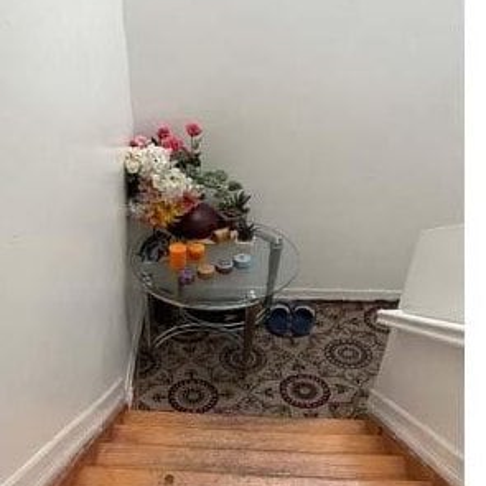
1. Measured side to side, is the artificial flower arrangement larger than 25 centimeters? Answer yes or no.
yes
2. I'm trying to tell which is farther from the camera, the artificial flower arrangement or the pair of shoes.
the pair of shoes
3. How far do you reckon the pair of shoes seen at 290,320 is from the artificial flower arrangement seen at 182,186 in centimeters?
about 85 centimeters
